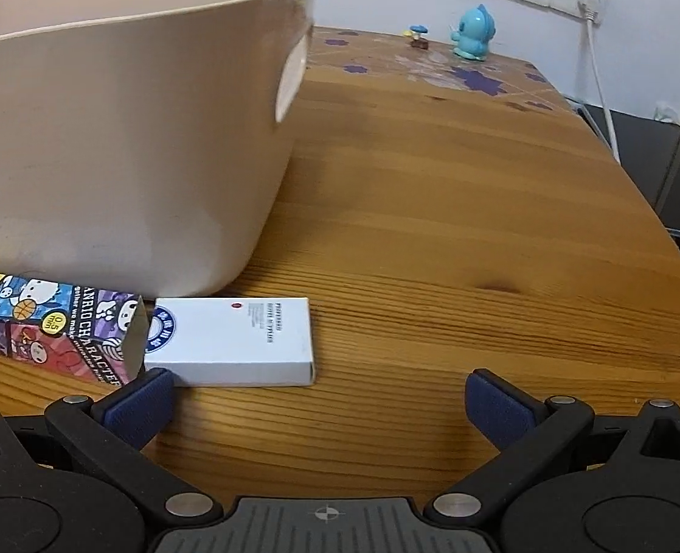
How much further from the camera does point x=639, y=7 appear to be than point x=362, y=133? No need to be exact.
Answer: 149 millimeters
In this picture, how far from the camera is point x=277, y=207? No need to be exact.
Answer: 235 millimeters
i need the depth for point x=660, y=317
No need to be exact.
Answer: 204 millimeters
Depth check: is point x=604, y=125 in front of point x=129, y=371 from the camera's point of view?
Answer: no
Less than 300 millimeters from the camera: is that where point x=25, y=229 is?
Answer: yes
